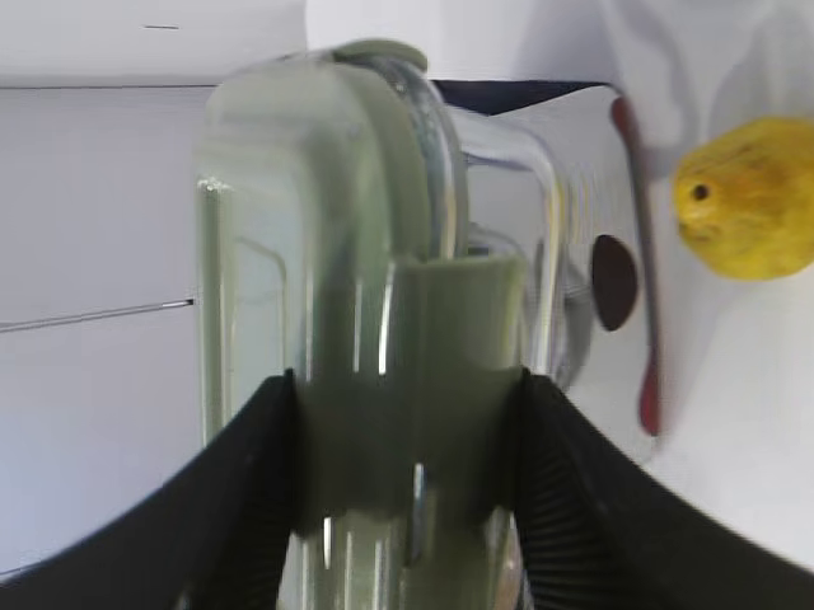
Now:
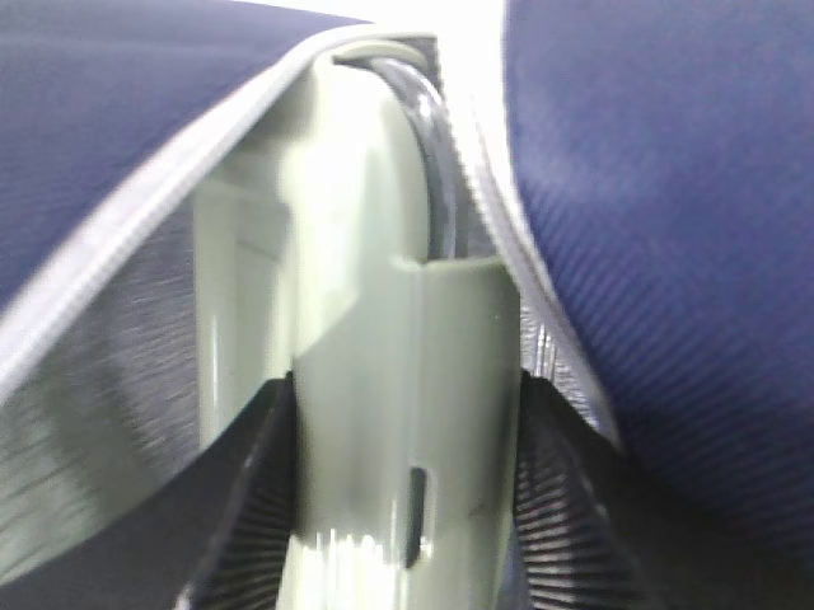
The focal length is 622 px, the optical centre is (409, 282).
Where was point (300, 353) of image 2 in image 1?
moved
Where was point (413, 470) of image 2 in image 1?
moved
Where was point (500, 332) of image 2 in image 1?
moved
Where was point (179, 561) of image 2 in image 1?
on the gripper
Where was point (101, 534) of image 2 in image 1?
on the gripper
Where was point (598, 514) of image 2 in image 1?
on the gripper
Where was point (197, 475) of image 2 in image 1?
on the gripper
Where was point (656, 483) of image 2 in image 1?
on the gripper
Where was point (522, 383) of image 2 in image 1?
on the gripper
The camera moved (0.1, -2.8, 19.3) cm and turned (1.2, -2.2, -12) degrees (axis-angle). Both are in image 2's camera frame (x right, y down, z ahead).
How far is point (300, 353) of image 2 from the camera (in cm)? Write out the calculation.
In image 1: it moved, so can't triangulate
Depth: about 10.4 cm
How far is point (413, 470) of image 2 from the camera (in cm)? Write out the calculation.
In image 1: it moved, so can't triangulate
Depth: about 9.4 cm
